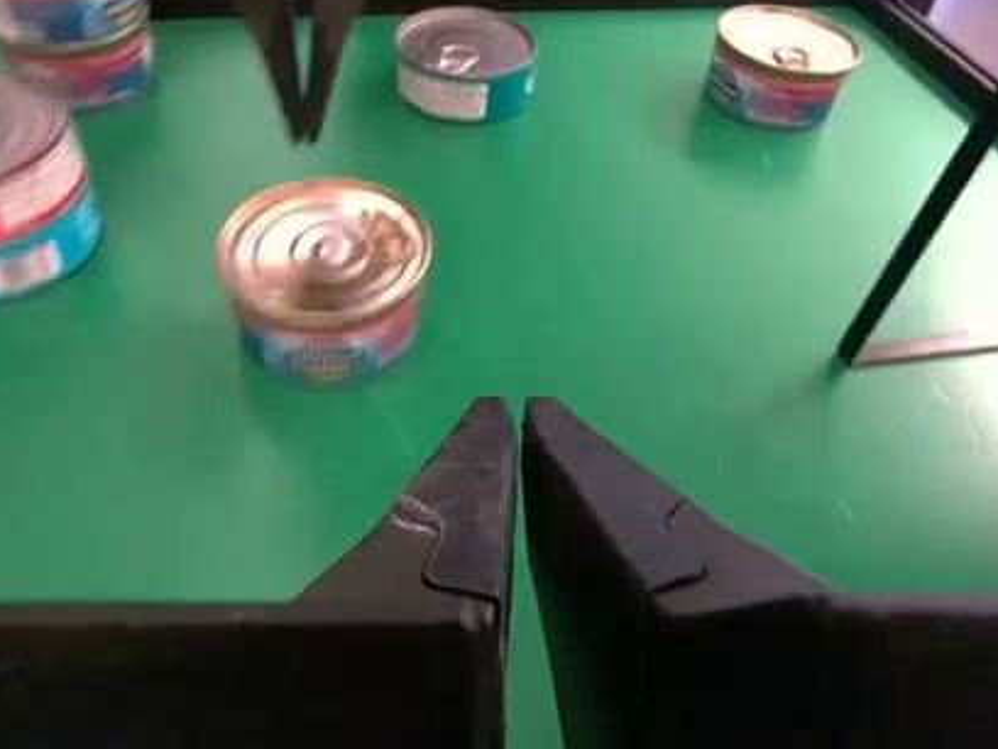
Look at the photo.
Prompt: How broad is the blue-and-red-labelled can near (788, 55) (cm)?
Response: 7.4

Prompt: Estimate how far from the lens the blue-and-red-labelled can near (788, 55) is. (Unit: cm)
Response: 47.1

